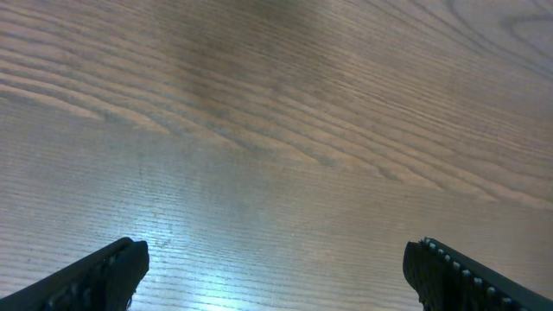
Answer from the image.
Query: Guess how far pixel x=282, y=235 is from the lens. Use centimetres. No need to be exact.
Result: Roughly 31 cm.
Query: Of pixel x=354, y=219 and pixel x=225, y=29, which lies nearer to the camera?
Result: Pixel x=225, y=29.
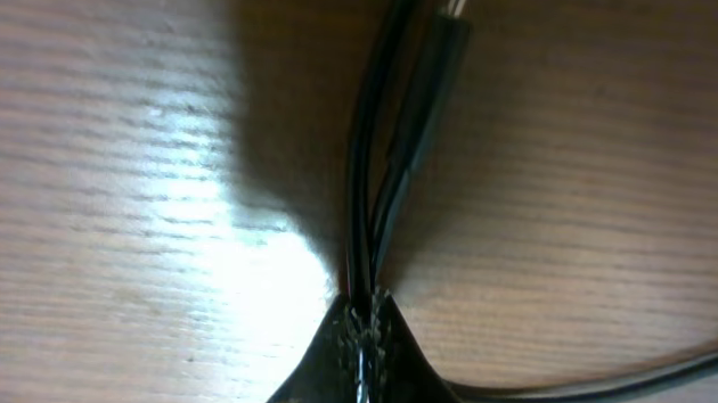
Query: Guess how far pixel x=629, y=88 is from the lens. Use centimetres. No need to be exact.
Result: Roughly 7 cm.
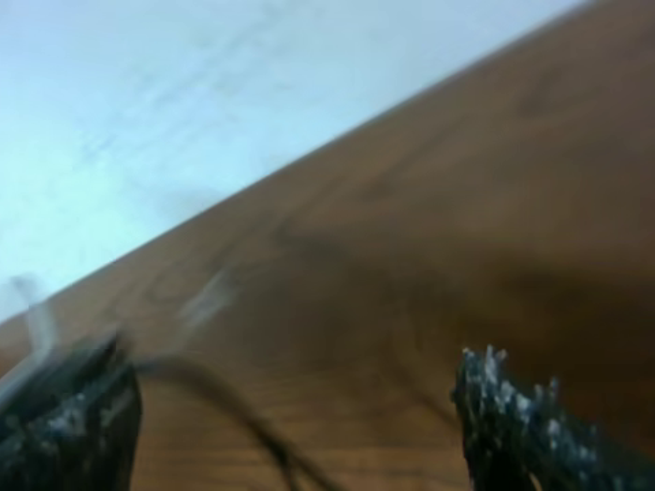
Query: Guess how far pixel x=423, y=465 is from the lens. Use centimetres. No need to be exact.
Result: Roughly 25 cm.
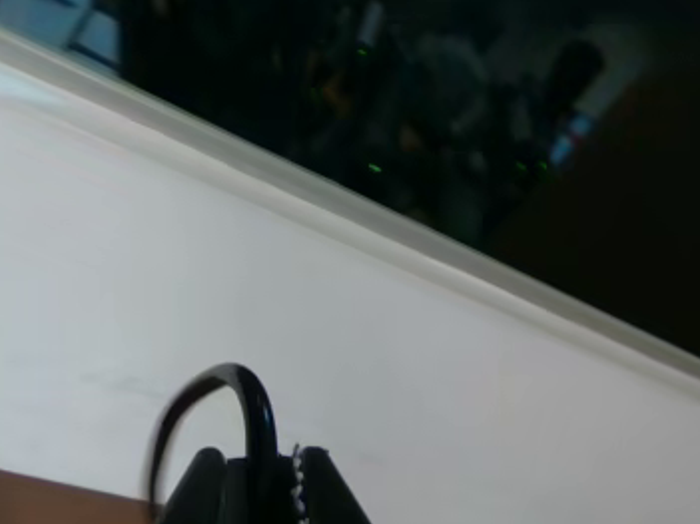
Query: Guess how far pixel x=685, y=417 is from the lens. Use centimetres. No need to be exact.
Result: Roughly 80 cm.
